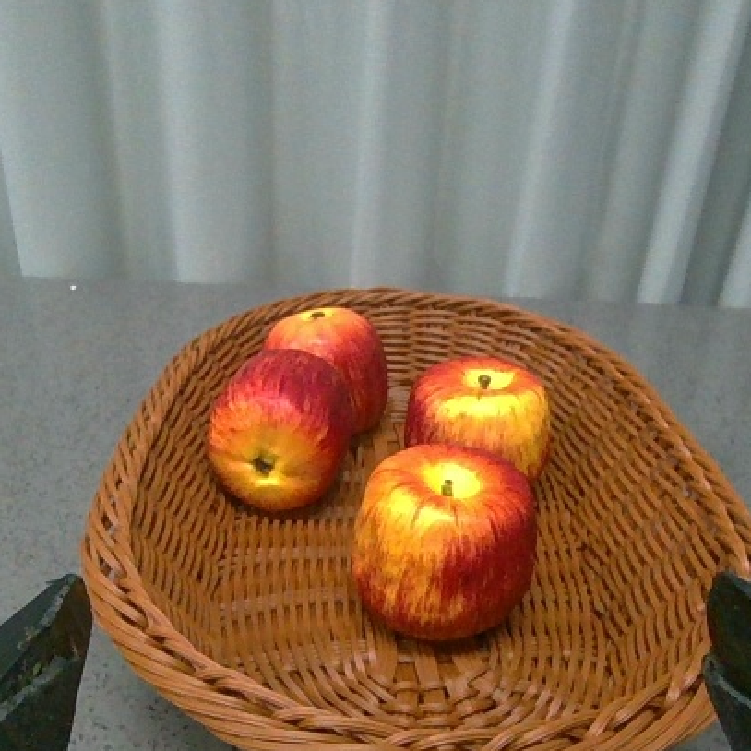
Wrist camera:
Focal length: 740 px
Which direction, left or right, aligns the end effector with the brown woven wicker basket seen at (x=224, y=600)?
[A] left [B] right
A
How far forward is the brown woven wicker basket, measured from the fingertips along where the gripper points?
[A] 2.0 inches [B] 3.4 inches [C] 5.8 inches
C
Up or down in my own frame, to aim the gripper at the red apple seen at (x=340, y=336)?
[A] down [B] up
A
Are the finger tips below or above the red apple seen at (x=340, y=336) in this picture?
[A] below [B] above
A
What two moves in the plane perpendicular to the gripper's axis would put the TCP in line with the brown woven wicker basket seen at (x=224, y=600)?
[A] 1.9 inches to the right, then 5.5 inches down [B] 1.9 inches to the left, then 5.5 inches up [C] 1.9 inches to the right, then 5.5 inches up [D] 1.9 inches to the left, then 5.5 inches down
D
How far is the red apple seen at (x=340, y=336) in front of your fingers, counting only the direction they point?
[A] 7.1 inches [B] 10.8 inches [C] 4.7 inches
B
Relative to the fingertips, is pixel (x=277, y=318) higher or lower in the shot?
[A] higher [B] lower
A
